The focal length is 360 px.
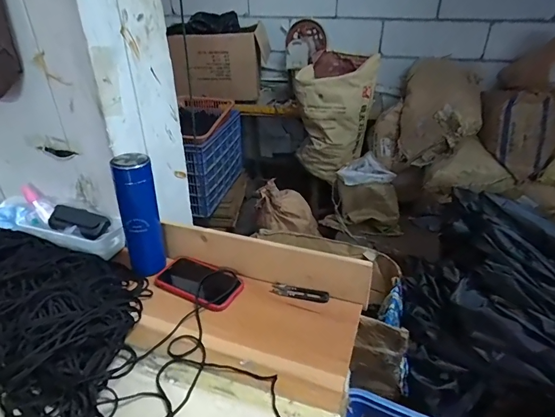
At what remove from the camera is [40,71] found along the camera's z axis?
0.620m

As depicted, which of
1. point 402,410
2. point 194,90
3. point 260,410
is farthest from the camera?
point 194,90

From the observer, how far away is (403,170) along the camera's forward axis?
1.941m

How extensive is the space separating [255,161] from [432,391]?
197.5 centimetres

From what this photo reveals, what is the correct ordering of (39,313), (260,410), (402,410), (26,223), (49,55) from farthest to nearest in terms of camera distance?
(402,410)
(26,223)
(49,55)
(39,313)
(260,410)

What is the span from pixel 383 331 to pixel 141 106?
30.67 inches

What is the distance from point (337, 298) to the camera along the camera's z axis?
24.27 inches

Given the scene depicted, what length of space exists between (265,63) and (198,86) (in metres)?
0.441

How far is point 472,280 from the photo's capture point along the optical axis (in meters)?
0.924

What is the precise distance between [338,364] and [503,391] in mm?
761

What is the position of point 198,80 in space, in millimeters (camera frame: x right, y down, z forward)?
(-445, -716, 2030)

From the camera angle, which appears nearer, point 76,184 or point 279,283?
point 279,283

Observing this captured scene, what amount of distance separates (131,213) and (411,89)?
1.643m

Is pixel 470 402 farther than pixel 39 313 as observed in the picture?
Yes

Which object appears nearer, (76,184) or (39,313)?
(39,313)

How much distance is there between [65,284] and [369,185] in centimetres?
147.5

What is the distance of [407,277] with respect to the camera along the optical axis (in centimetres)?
119.2

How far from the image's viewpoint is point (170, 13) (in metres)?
2.425

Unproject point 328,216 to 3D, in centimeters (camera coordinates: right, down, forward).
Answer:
(28.2, 4.2, 199.0)

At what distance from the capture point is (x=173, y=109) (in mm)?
809

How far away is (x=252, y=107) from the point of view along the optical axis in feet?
6.826

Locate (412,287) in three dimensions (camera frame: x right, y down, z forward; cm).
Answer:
(43.6, 25.5, 116.9)

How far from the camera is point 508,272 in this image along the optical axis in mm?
900
